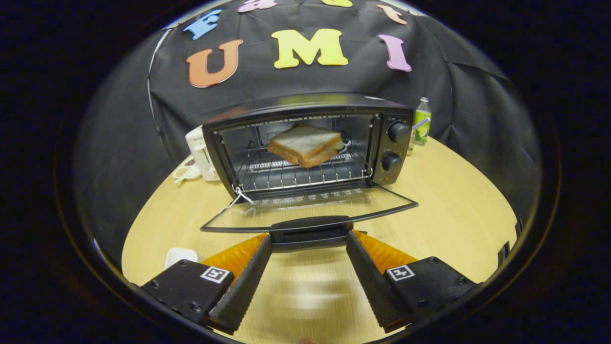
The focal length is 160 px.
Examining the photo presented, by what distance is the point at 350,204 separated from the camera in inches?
10.94

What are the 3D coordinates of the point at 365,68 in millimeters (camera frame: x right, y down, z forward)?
(272, -553, 528)

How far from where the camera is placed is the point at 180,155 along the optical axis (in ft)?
2.120

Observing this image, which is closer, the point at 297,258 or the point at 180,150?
the point at 297,258

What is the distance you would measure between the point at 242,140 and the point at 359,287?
35.8 centimetres

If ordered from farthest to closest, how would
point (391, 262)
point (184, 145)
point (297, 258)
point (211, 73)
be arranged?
point (184, 145), point (211, 73), point (297, 258), point (391, 262)

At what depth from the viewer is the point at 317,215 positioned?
26.3 centimetres

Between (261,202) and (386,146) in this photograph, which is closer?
(386,146)

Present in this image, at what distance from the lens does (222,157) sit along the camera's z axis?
229mm

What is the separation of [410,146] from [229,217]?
19.39 inches

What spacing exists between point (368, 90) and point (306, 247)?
0.743m

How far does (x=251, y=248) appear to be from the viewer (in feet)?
0.361

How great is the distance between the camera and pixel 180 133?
1.943ft

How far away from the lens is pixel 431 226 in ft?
0.634

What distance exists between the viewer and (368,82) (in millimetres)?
564

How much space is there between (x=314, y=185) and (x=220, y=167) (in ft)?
0.571

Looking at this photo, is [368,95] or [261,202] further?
[368,95]

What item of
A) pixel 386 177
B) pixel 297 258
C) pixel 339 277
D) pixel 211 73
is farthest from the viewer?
pixel 211 73

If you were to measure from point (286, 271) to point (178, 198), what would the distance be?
0.365 m

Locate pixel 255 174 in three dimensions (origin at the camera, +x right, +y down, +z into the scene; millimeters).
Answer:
(-106, 7, 323)

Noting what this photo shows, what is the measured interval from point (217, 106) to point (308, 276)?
774 millimetres

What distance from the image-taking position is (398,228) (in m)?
0.211

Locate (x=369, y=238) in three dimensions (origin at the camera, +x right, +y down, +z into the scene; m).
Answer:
(0.056, 0.067, 0.118)
